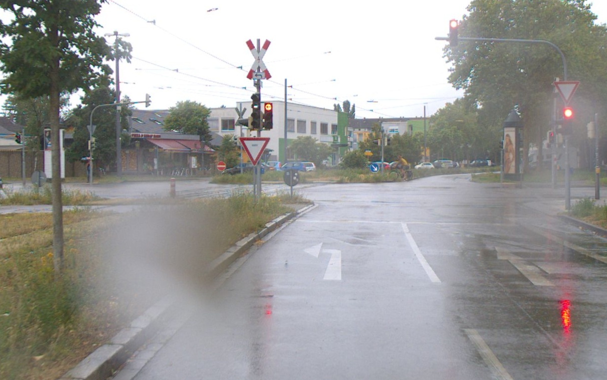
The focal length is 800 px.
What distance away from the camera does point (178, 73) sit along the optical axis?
2086 centimetres

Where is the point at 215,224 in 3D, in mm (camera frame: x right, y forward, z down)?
(-1783, 16368, 669)

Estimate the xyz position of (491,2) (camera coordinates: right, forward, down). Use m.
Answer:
(16.28, 68.80, -15.42)

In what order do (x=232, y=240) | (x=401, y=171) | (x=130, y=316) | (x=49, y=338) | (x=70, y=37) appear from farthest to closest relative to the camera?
1. (x=401, y=171)
2. (x=232, y=240)
3. (x=70, y=37)
4. (x=130, y=316)
5. (x=49, y=338)

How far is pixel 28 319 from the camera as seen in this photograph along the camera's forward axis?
602cm

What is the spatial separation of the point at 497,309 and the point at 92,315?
165 inches

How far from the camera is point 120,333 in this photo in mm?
6735

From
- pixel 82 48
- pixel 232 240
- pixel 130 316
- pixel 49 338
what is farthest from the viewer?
pixel 232 240

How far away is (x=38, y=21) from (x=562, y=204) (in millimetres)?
22858

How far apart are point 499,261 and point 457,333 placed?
5.82 meters

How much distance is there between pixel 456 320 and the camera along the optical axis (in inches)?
314

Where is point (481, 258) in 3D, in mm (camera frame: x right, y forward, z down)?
(2933, 13270, 1072)

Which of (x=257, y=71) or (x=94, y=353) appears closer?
(x=94, y=353)

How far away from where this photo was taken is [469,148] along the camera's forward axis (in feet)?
87.8

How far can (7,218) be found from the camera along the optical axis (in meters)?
21.3

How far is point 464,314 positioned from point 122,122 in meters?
64.9

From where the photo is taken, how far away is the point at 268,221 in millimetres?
18592

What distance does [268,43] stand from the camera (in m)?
25.9

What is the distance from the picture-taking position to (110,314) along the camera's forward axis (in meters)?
7.25

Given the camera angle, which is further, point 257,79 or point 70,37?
point 257,79

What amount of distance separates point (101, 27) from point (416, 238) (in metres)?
9.47

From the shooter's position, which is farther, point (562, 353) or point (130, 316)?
point (562, 353)

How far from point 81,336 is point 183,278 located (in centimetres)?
336
